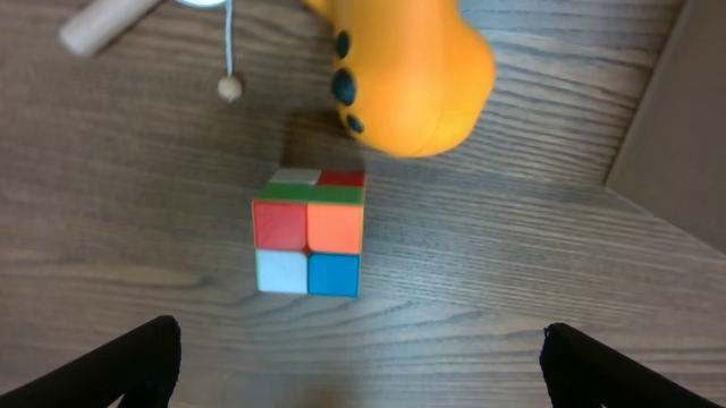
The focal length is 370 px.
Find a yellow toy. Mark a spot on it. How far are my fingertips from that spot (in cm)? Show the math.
Where the fingertips would meet: at (360, 335), depth ≈ 9.5 cm
Yellow toy: at (414, 58), depth ≈ 12.6 cm
Ahead = object depth - fingertip depth = 12.6 - 9.5 = 3.1 cm
Right of the fingertips ≈ 1.8 cm
Down from the fingertips ≈ -8.4 cm
Distance = sqrt(ahead^2 + right^2 + down^2) = sqrt(3.1^2 + 1.8^2 + (-8.4)^2) = 9.1 cm
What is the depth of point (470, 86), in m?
0.137
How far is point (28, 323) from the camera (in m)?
0.256
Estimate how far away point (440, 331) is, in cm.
24.7
